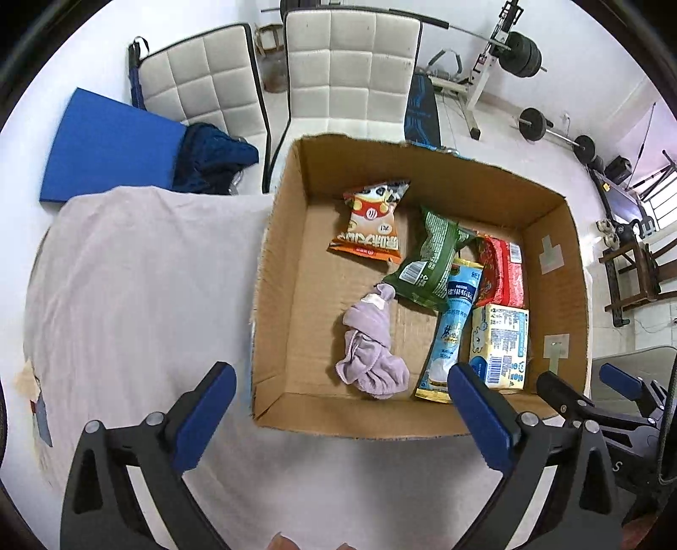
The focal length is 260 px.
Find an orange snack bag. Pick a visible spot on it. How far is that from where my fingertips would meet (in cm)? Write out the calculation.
Where the fingertips would meet: pixel (340, 353), depth ≈ 13.1 cm
Orange snack bag: pixel (370, 235), depth ≈ 26.5 cm
Ahead = object depth - fingertip depth = 26.5 - 13.1 = 13.4 cm
Right of the fingertips ≈ 3.1 cm
Down from the fingertips ≈ -8.7 cm
Straight-line distance = √(ahead² + right² + down²) = √(13.4² + 3.1² + (-8.7)²) = 16.3 cm
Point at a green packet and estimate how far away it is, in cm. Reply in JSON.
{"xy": [422, 276], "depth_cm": 24.9}
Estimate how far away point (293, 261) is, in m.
0.265
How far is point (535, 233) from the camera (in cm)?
27.6
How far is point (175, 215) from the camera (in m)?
0.304
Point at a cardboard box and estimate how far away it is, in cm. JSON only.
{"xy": [306, 285], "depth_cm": 28.4}
